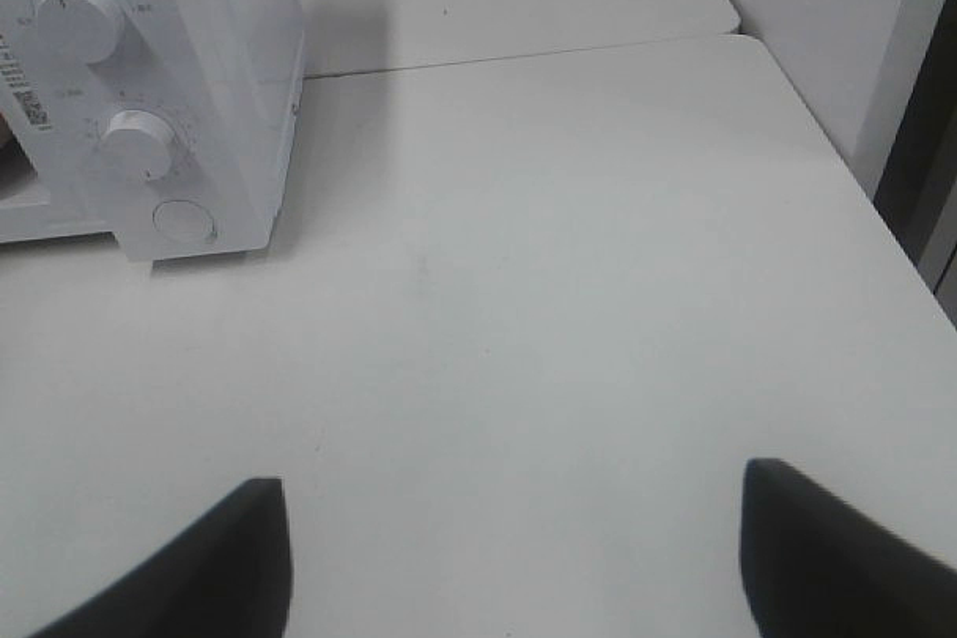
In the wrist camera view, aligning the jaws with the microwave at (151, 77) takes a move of 183 mm to the left and 39 mm up.
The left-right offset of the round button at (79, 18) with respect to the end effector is 200 mm to the left.
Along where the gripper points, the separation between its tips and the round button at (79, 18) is 315 mm.
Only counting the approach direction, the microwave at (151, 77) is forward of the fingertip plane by 348 mm.
